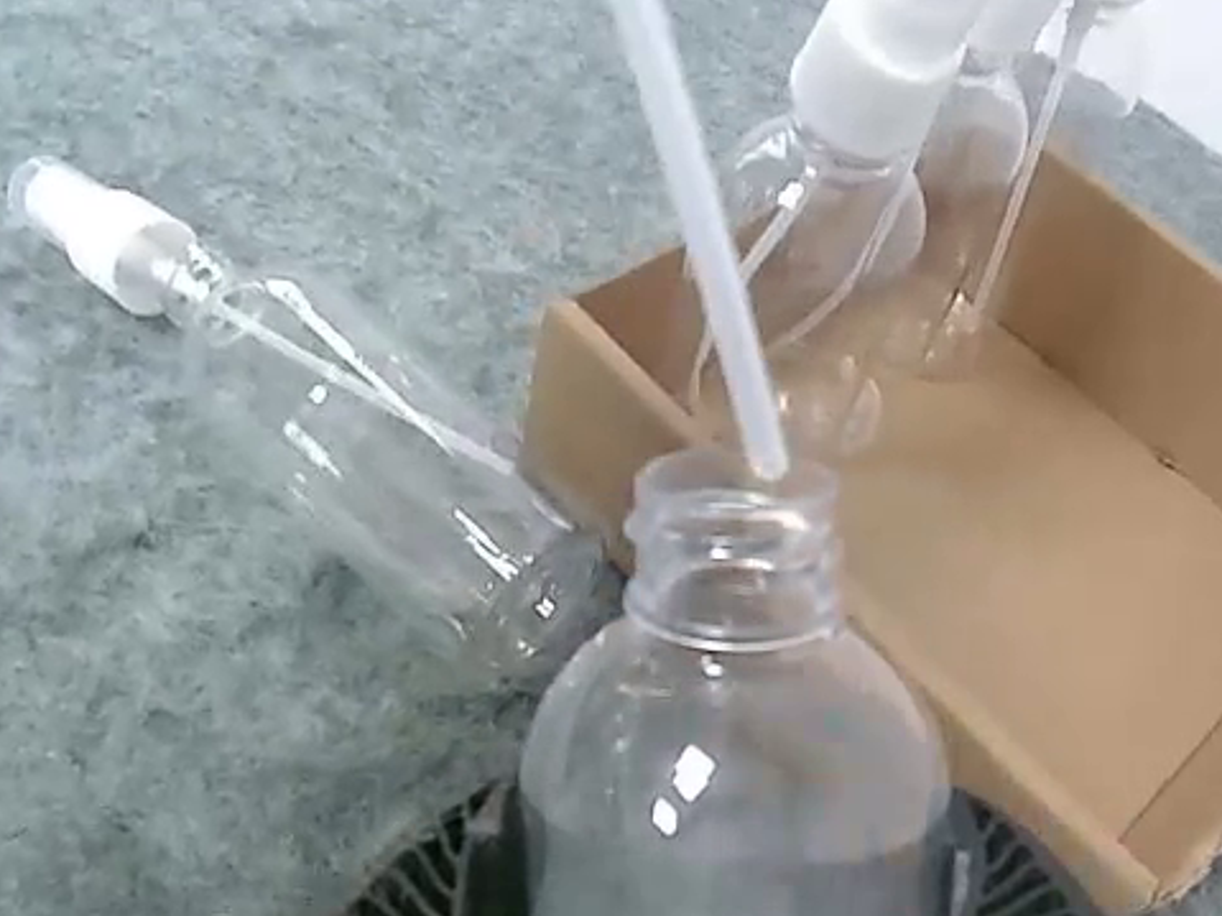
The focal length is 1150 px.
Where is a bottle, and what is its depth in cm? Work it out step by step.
Position in the image: (736, 776)
Edge pixels: (523, 818), (941, 824)
Apparent span = sqrt((941 - 523)**2 + (824 - 818)**2) = 418 px
Real span ~ 4.4 cm
Depth = focal length * real span / apparent span = 1150 * 4.4 / 418 = 12.1 cm
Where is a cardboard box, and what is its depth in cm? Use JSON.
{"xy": [1136, 542], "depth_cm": 29.9}
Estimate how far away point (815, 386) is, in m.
0.298
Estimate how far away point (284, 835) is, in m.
0.215
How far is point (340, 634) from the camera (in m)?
0.238
